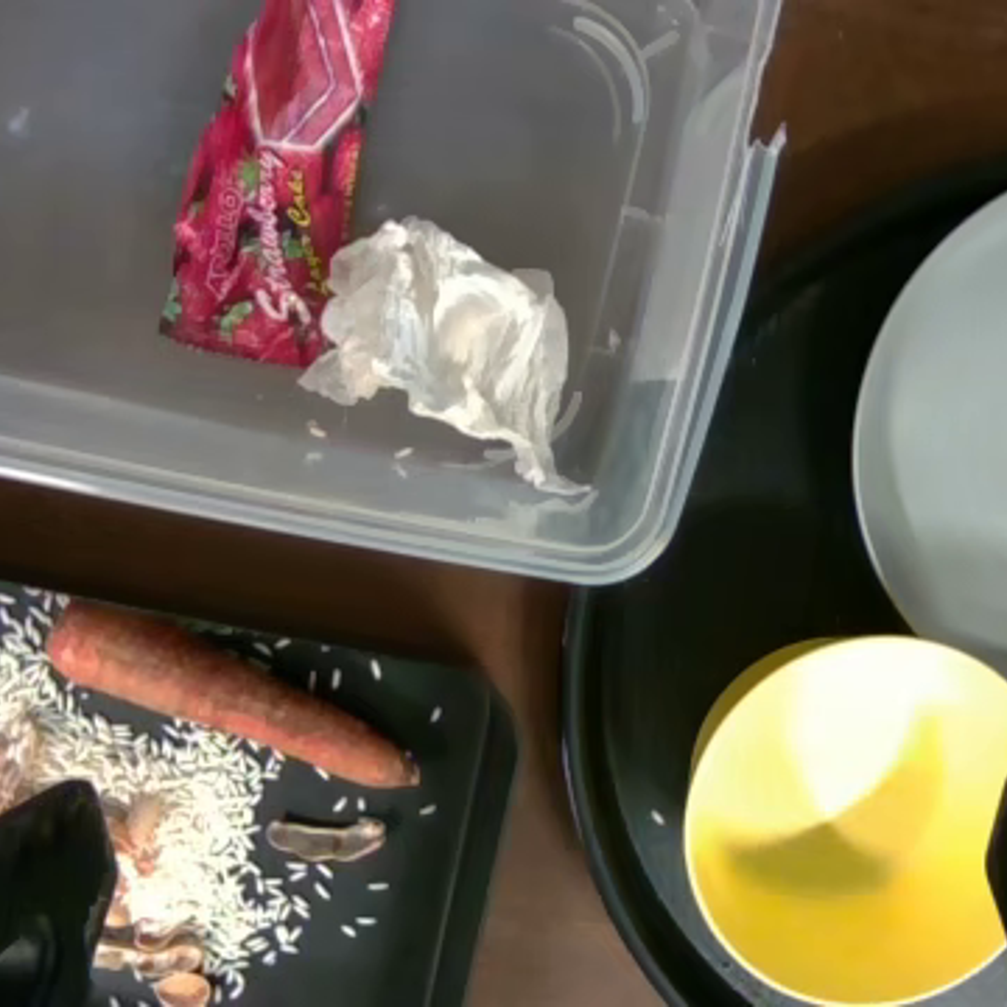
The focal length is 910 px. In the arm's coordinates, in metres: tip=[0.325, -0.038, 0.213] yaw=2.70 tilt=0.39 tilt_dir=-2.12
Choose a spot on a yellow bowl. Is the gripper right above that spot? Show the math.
Yellow bowl: pixel (871, 731)
Going straight down, the gripper lands at: (526, 562)
Error right in the picture: about 0.122 m
Error up in the picture: about -0.060 m
Picture right, in the arm's axes = (cos(yaw), sin(yaw)) = (cos(2.70), sin(2.70)) = (-0.904, 0.427)
Picture up, in the arm's axes = (-sin(yaw), cos(yaw)) = (-0.427, -0.904)
Move = error right * picture right + error up * picture up = 0.122 * (-0.904, 0.427) + (-0.060) * (-0.427, -0.904) = (-0.085, 0.106) m
Goal = tip + move = (0.325, -0.038) + (-0.085, 0.106) = (0.240, 0.068) m
Distance to move = sqrt((-0.085)^2 + 0.106^2) = 0.136 m
Lined up (within 0.02 m)? 0.136 >= 0.02, so no
